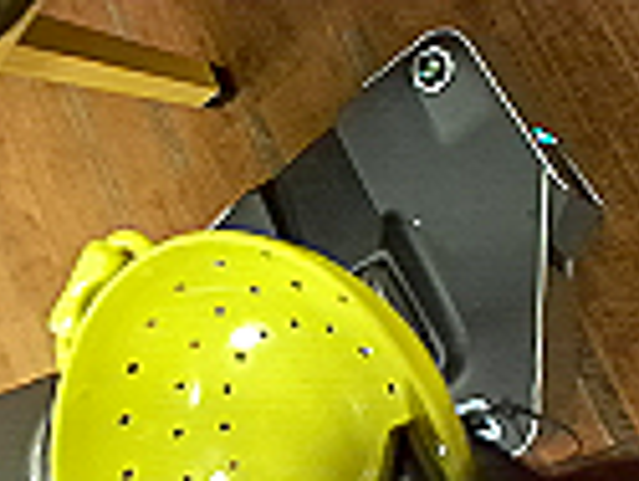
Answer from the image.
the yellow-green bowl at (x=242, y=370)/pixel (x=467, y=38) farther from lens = pixel (x=467, y=38)
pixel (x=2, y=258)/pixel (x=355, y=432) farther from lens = pixel (x=2, y=258)
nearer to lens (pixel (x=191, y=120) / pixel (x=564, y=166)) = pixel (x=564, y=166)
